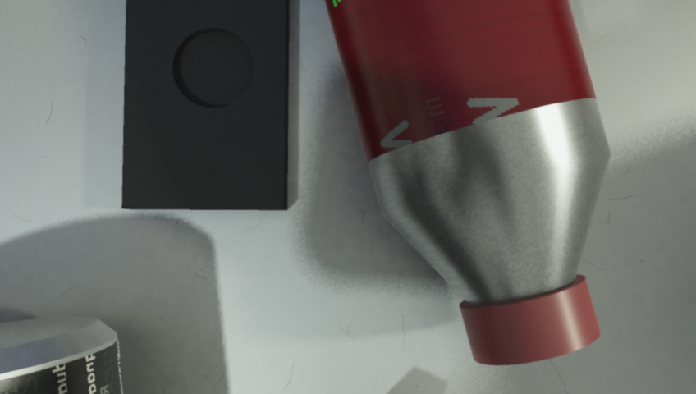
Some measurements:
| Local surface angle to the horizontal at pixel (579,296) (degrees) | 38 degrees |
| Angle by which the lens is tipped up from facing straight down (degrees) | 3 degrees |
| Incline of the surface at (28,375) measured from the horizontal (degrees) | 50 degrees |
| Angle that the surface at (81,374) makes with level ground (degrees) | 70 degrees |
